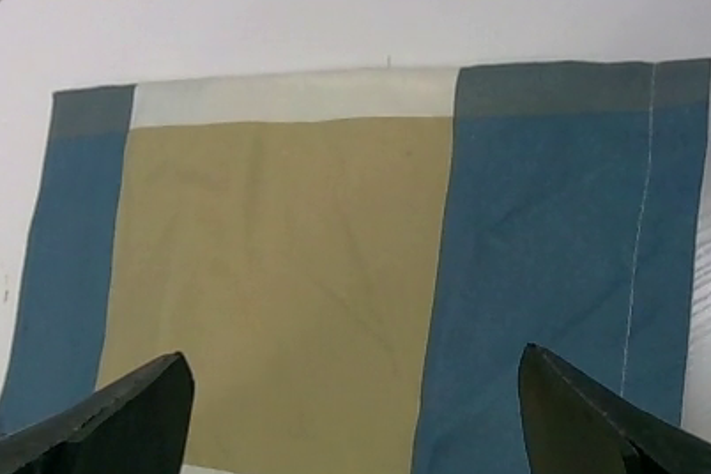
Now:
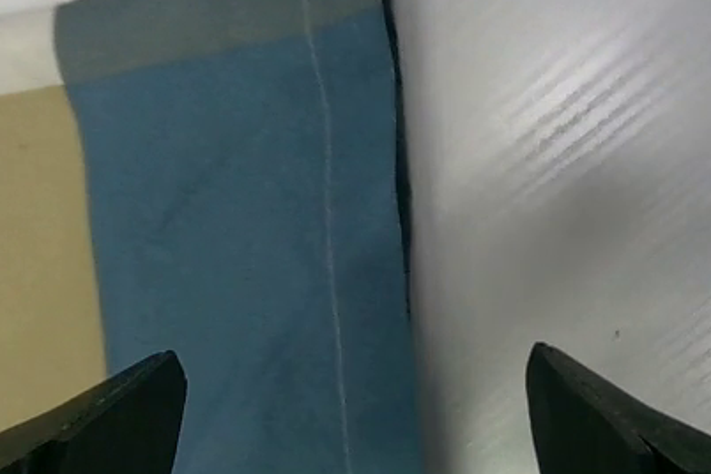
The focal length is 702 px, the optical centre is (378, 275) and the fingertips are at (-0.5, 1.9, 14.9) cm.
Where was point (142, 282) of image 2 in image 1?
[477, 257]
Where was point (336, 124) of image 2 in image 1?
[655, 173]
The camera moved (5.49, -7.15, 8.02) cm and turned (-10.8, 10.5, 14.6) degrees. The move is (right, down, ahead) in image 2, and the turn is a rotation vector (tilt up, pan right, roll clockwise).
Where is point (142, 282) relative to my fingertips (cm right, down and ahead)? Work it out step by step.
Match in image 1: (477, 257)
Lens distortion: small
Without the rotation = (477, 257) rotated by (10.8, -10.5, -14.6) degrees = (325, 116)
Parallax in x = 325 - 142 = 183 px
Pixels from centre = 325 - 378 = -53 px
Depth = (focal length * move right - pixels from centre * move ahead) / parallax = (702 * 5.49 - (-53) * 8.02) / 183 = (3853.98 - (-425.06)) / 183 = 4279.04 / 183 = 23.4 cm
Right of the camera = (x - centre x) * depth / focal length = (142 - 378) * 23.4 / 702 = -7.9 cm
Down from the camera = (y - centre y) * depth / focal length = (282 - 275) * 23.4 / 702 = 0.2 cm
Offset = (right, down, depth) - fingertips = (-7.9, 0.2, 23.4) - (-0.5, 1.9, 14.9) = (-7.4, -1.7, 8.5) cm
Would closing now pinch that exact spot? no
